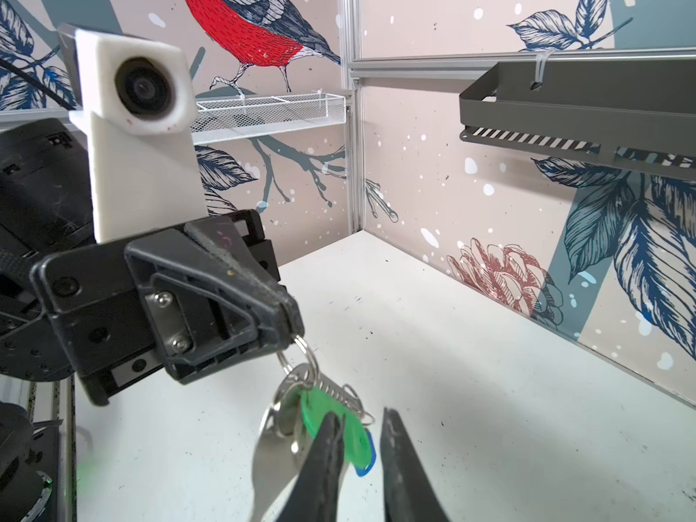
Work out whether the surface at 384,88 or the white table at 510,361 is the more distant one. surface at 384,88
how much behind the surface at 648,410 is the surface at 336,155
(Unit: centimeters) 42.5
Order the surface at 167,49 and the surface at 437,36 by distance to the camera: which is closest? surface at 167,49
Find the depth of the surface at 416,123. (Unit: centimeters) 67.7
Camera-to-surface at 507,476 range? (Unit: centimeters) 36.1
